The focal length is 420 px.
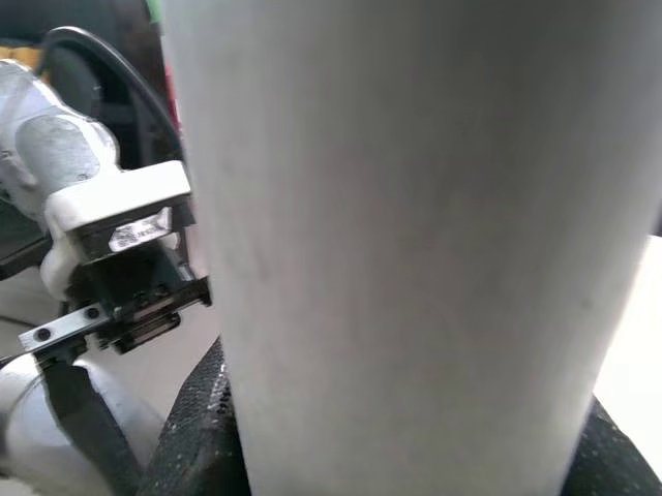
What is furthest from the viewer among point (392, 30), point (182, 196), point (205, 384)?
point (182, 196)

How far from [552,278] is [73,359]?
0.611ft

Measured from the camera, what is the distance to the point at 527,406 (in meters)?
0.06

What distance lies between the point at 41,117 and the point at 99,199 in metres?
0.10

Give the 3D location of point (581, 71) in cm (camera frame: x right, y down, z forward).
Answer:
(2.5, -1.7, 4.2)

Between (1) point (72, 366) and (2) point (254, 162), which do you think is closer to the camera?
(2) point (254, 162)

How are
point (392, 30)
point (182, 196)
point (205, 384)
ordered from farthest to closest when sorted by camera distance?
point (182, 196) → point (205, 384) → point (392, 30)

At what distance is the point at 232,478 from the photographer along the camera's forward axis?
0.06 metres

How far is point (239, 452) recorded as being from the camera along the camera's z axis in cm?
6.3

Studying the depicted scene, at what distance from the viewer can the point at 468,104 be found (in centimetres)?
4.3

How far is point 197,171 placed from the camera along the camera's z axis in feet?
0.19

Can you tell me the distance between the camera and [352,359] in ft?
0.18

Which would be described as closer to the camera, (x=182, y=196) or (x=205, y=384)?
(x=205, y=384)

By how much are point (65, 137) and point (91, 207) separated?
0.276 ft

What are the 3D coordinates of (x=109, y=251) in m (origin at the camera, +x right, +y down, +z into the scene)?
(-0.076, 0.003, 0.144)

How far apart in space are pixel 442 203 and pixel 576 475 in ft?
0.16

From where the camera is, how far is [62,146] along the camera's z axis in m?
0.19

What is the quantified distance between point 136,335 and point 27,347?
0.134ft

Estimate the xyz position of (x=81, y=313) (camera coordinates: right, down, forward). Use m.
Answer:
(-0.103, 0.029, 0.172)

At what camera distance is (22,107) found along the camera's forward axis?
0.664 ft

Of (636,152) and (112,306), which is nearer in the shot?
(636,152)

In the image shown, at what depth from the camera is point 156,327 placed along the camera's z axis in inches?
7.54
